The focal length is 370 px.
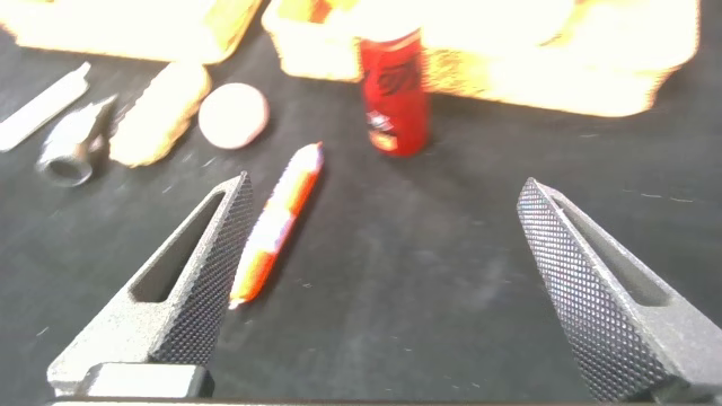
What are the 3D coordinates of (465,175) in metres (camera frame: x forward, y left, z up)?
(0.309, -0.090, 0.027)

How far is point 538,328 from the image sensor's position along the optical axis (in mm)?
237

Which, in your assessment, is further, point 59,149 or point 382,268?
point 59,149

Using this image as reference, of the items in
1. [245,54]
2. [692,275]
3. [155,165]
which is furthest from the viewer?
[245,54]

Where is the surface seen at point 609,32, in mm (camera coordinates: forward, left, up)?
(373, -259, 180)

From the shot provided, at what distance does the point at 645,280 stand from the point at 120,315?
0.121m

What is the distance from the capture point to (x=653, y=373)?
7.0 centimetres

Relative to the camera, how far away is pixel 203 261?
0.092 metres

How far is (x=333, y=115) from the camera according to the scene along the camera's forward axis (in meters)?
0.361

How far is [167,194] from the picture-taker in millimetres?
339

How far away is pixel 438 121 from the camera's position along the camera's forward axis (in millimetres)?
340

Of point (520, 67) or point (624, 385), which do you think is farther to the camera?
point (520, 67)

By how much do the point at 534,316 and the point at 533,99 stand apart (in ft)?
0.638

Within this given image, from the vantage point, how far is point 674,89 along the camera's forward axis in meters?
0.317

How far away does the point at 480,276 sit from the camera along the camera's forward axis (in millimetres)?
263

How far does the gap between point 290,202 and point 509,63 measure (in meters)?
0.218

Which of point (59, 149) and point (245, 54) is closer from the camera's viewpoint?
point (59, 149)

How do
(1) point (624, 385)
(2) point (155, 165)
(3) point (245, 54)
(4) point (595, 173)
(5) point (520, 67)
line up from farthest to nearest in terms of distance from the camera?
(3) point (245, 54)
(2) point (155, 165)
(5) point (520, 67)
(4) point (595, 173)
(1) point (624, 385)

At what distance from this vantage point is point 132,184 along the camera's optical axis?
0.350 metres

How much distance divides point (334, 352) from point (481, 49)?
0.883 ft

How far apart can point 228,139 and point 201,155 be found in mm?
38

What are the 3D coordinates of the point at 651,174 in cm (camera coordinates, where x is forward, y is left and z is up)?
(27.6, -22.3, 2.5)

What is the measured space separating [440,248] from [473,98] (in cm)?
15.8
